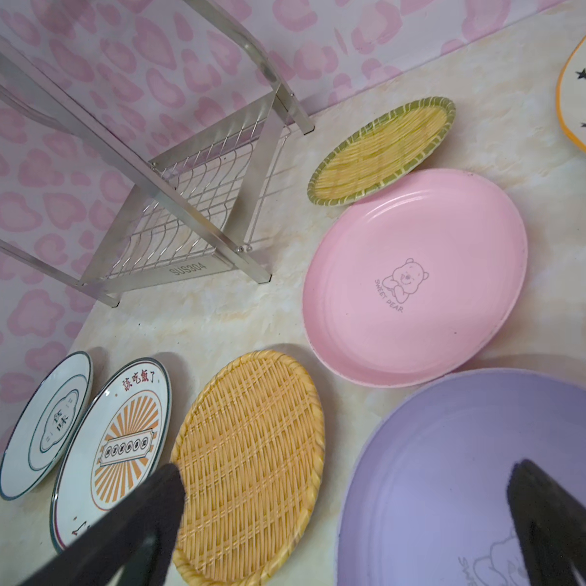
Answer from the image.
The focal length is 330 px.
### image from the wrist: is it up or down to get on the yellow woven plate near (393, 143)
up

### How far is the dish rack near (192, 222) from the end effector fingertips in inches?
12.1

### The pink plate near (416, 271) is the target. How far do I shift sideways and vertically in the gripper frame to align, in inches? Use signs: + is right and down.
+2.6, +1.1

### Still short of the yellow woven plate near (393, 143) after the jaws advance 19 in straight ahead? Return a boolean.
False

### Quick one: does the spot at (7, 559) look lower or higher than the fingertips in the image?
Lower

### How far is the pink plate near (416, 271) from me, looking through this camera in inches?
11.8

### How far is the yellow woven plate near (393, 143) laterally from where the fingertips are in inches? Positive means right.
+2.2

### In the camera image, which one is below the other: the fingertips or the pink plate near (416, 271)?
The fingertips

